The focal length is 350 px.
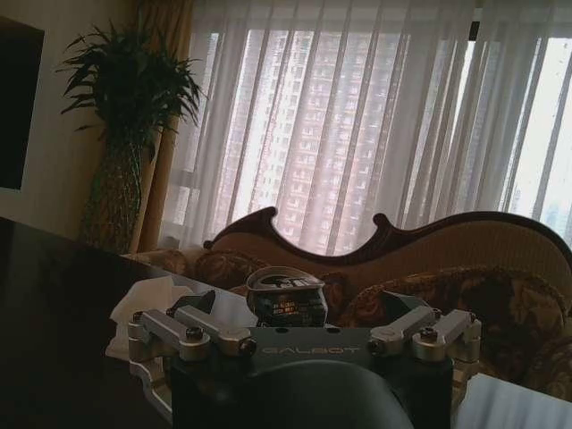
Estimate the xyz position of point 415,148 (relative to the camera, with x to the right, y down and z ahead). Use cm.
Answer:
(82.0, -42.0, 214.5)

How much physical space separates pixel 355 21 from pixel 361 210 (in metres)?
1.246

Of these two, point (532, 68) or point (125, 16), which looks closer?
point (532, 68)

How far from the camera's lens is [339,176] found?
7.518ft

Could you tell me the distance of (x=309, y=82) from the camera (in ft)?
7.792

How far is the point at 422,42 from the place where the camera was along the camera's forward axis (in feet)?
7.044

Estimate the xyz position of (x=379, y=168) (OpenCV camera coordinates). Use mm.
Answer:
(616, -307, 2210)

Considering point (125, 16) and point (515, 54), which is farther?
point (125, 16)

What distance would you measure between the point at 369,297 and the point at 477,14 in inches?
73.71

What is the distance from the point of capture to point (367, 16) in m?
2.258

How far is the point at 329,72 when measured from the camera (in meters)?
2.333

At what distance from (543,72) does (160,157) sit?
2539 mm

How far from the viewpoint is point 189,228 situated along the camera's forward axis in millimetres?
2684

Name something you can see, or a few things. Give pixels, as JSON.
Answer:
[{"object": "tabletop", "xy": [54, 314]}, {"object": "paper wad", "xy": [147, 305]}]

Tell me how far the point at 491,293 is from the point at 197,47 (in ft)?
8.428

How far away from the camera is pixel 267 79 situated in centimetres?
248.0

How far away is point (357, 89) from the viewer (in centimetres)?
227.1
